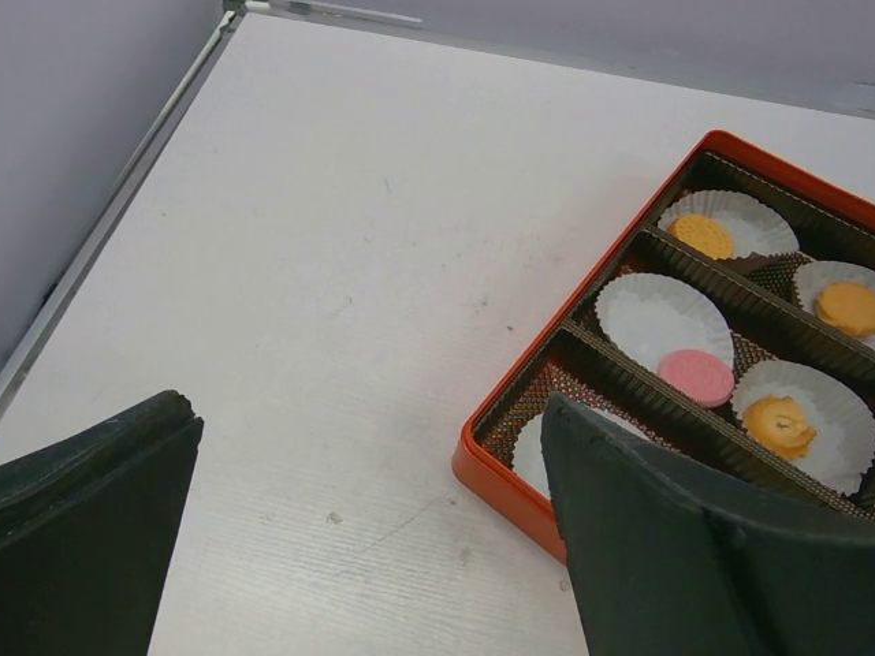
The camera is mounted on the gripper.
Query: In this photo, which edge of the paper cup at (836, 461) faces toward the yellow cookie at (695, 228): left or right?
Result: left
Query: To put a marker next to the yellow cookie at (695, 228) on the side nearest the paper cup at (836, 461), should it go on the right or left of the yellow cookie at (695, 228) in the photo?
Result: right
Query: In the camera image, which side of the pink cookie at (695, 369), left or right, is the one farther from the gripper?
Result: right
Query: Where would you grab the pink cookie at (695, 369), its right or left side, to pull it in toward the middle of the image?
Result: left
